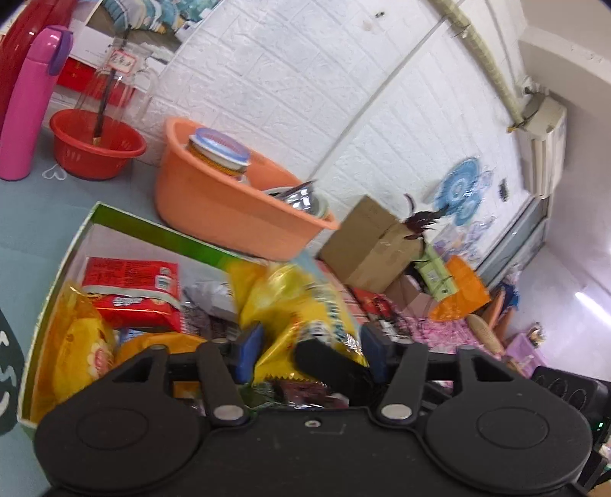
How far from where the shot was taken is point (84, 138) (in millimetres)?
303

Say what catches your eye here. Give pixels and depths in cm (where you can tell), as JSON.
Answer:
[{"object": "pink bottle", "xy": [27, 103]}, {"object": "open green snack box", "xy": [126, 226], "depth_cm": 22.0}, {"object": "red bowl", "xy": [96, 149], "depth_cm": 26.1}, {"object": "yellow chip bag", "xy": [302, 306], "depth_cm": 15.2}, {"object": "orange basin", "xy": [229, 207], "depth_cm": 35.1}]

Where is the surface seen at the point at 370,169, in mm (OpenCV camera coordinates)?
(164, -261, 770)

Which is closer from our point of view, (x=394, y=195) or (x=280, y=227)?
(x=280, y=227)

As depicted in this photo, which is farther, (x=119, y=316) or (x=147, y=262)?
(x=147, y=262)

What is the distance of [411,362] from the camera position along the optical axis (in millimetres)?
83

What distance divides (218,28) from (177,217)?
13.76 inches

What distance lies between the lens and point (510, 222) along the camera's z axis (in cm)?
170.7

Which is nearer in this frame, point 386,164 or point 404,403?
point 404,403

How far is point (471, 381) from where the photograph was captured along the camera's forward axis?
0.069 metres

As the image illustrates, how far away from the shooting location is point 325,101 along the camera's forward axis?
0.563m

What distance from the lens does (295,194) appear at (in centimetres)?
40.4

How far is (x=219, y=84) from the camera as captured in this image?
0.433 metres

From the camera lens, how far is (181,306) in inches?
8.89

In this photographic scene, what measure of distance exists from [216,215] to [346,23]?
1.602 feet

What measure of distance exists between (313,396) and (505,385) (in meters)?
0.159

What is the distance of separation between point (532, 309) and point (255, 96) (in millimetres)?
3658

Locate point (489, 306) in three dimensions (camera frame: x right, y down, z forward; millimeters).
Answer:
(1713, 431, 2364)
